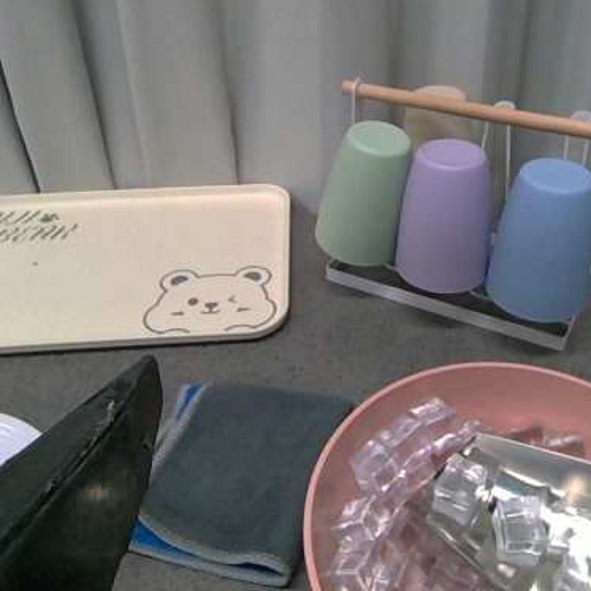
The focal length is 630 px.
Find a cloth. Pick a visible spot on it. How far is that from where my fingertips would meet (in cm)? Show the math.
Where the fingertips would meet: at (405, 372), depth: about 10.0 cm
Cloth: at (236, 449), depth: about 42.5 cm
Forward = object depth - fingertip depth = 42.5 - 10.0 = 32.5 cm
Right of the fingertips: about -8.8 cm
Down from the fingertips: about 12.5 cm
Distance = sqrt(forward^2 + right^2 + down^2) = sqrt(32.5^2 + (-8.8)^2 + 12.5^2) = 35.9 cm
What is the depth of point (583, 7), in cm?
62.2
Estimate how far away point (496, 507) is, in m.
0.302
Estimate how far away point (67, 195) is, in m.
0.735
